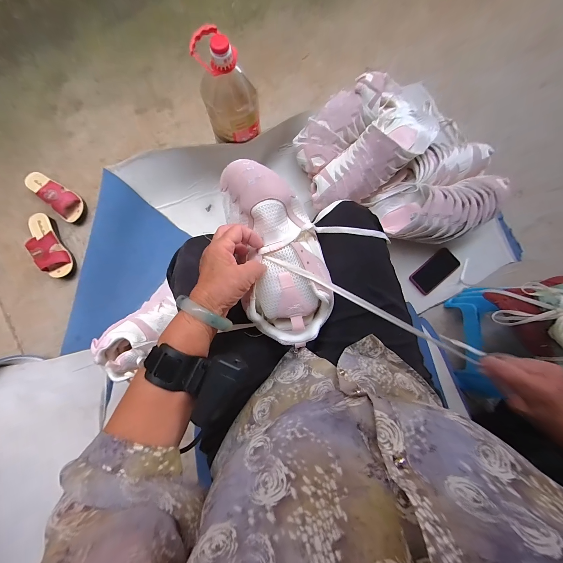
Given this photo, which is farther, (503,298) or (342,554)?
(503,298)

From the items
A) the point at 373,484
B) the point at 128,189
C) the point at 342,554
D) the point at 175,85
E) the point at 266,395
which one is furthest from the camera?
the point at 175,85

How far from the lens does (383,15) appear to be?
1065 mm

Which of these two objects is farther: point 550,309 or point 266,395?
point 550,309

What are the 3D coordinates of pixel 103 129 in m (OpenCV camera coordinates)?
(-0.646, -0.550, 0.884)

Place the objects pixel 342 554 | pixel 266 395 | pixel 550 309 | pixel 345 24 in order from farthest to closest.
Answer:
pixel 345 24 → pixel 550 309 → pixel 266 395 → pixel 342 554

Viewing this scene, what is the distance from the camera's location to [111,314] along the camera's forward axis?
2.483 feet

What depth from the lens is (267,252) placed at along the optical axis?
31.5 cm

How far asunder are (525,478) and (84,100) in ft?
4.629

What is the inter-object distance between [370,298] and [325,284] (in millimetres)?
70

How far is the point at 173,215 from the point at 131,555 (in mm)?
856

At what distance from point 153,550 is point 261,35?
58.78 inches

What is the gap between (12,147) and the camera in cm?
86.6

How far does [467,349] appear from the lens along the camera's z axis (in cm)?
49.8

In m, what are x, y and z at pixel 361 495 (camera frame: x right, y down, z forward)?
(0.056, 0.150, 0.171)

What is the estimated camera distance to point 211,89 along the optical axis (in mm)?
621

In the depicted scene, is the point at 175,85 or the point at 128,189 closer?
the point at 128,189

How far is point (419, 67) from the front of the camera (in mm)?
1014

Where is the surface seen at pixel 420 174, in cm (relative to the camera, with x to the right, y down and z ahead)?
(43.6, -33.4, 76.6)

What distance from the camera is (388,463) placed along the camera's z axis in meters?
0.181

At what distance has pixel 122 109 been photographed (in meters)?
0.893

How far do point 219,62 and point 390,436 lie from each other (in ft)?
2.510

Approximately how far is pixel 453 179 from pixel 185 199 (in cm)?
89.6
